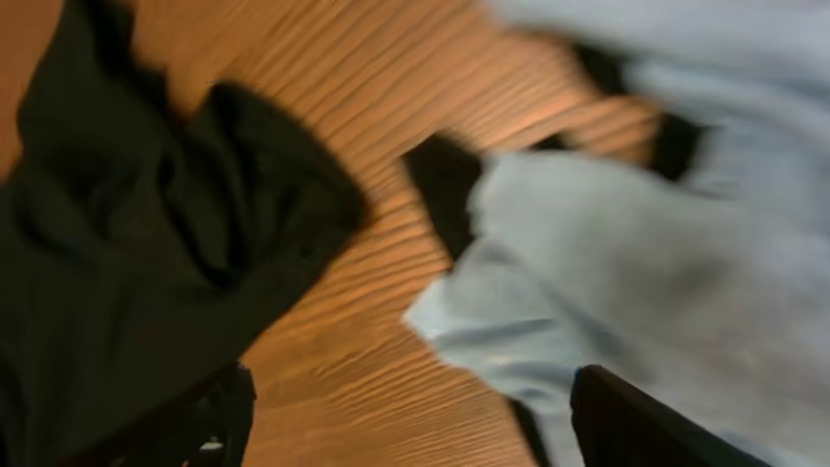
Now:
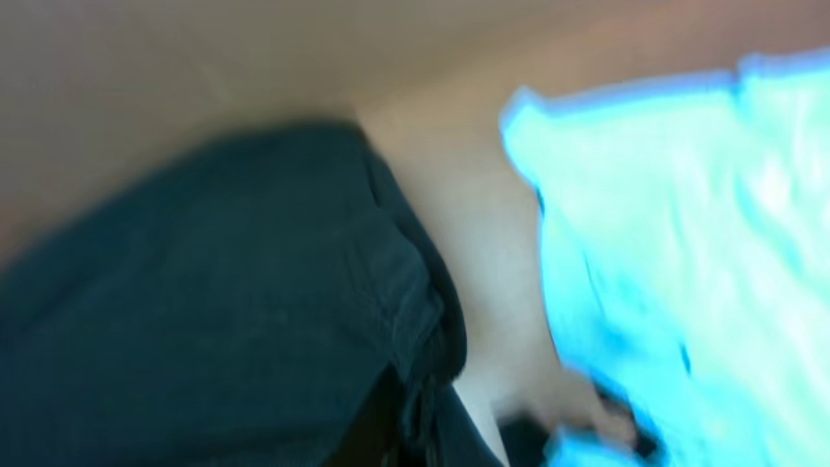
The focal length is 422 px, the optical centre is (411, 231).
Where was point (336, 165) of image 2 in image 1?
out of view
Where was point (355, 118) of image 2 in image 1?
out of view
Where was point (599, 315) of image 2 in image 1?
out of view
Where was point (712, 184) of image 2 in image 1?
out of view
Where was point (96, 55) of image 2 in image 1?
out of view
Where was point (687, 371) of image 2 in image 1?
out of view
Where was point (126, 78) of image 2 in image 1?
out of view
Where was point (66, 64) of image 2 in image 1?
out of view
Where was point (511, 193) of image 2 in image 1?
out of view
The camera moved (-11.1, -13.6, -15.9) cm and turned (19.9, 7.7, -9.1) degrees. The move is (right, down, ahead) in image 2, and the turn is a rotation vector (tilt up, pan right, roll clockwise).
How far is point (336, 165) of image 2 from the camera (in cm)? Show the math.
Match in image 1: out of view, so can't triangulate
Depth: about 47.2 cm
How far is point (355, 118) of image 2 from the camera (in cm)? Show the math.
Match in image 1: out of view, so can't triangulate
Depth: about 49.3 cm
